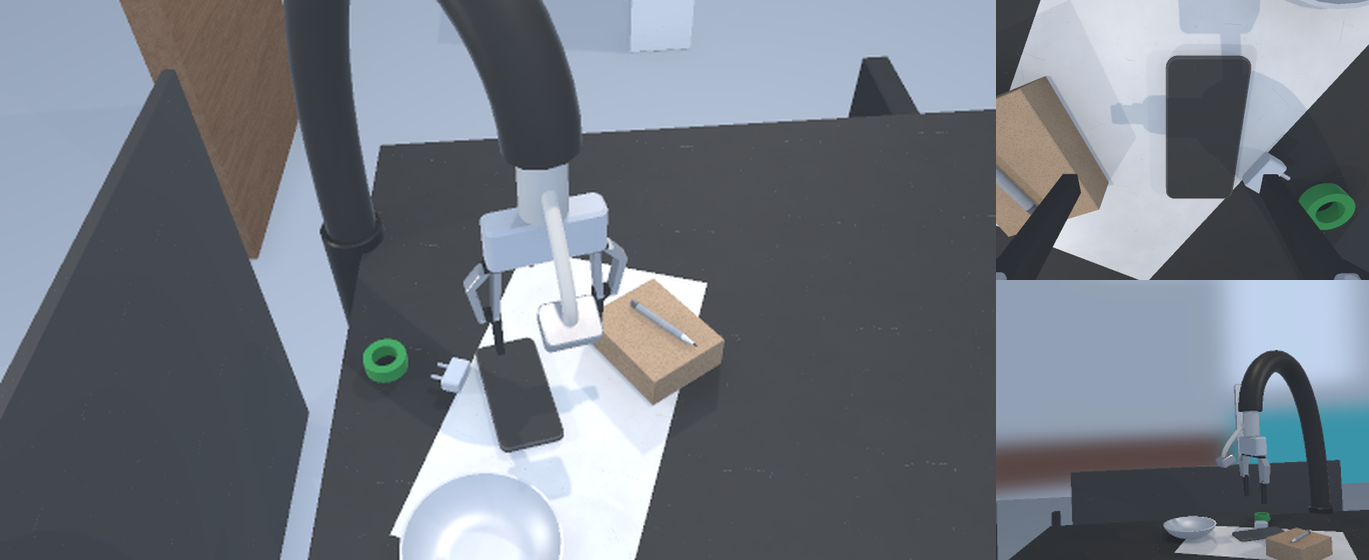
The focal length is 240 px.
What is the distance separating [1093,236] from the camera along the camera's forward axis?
0.307 m

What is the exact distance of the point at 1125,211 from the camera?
29.1 centimetres

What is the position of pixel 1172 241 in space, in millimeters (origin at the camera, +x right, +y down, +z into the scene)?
(-14, 133, 318)

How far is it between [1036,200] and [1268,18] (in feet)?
0.857

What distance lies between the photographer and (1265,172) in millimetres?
254

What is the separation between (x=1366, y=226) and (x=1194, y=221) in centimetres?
53.9

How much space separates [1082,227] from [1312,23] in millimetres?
325

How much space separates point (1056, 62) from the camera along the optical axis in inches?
8.26

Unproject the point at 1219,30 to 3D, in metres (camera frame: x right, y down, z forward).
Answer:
(0.031, -0.092, 0.207)

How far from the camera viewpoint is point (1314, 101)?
241 millimetres

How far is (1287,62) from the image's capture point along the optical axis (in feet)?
0.731

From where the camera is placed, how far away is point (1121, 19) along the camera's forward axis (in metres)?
0.198

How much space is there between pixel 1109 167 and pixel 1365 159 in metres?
0.278

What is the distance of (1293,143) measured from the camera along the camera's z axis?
262mm

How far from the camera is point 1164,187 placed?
0.912ft

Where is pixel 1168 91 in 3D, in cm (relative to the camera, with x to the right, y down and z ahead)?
(-1.3, -4.4, 21.9)
